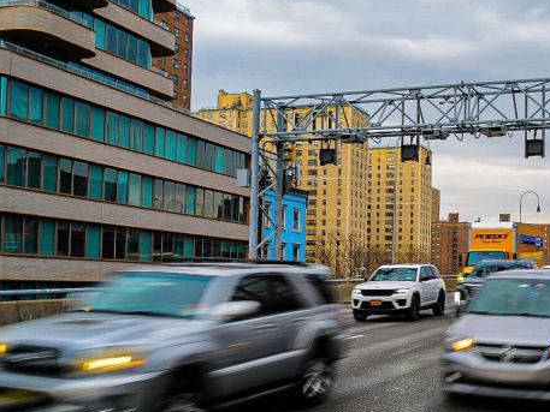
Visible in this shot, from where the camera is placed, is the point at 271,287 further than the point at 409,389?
No

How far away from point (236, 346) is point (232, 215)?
52.6 m

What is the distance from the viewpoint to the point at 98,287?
26.5 ft

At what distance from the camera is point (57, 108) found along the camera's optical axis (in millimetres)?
42066

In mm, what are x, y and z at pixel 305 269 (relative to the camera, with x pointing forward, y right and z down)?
(9212, 354, 746)

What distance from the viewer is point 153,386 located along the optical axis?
6.26 metres

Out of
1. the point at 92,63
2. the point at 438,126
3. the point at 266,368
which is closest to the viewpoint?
the point at 266,368

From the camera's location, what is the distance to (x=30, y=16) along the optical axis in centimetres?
4109

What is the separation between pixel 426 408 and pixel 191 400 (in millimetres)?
3235

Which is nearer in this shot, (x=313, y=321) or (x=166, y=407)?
(x=166, y=407)

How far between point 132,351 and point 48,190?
120 ft

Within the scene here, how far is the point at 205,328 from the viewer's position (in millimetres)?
6978

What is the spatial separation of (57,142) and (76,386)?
37.5m

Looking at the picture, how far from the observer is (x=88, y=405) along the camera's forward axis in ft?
19.4

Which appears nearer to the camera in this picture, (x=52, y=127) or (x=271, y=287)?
(x=271, y=287)

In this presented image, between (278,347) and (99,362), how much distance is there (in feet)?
8.11

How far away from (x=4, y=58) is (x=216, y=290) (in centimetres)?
3405

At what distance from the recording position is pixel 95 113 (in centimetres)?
4521

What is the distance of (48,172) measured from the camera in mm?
41383

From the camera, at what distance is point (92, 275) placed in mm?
44195

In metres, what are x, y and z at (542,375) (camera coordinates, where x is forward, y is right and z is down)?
(8.19, 2.82, 1.79)

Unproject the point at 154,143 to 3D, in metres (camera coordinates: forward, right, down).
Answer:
(50.75, -7.66, -4.00)

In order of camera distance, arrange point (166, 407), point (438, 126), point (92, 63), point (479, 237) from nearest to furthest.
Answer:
point (166, 407) < point (438, 126) < point (479, 237) < point (92, 63)
